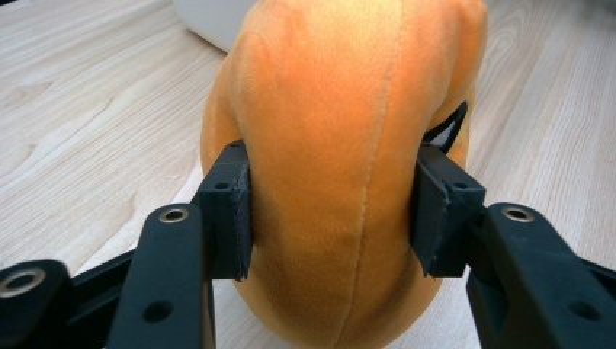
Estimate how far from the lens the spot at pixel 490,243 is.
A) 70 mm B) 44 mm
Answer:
A
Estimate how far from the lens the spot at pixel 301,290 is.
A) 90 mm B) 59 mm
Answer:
A
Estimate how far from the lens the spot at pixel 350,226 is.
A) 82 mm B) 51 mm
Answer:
A
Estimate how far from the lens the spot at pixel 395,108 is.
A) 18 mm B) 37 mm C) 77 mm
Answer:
C
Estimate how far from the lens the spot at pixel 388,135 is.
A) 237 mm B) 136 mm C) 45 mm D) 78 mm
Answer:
D
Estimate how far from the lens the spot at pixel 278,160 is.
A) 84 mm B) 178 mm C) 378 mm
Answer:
A
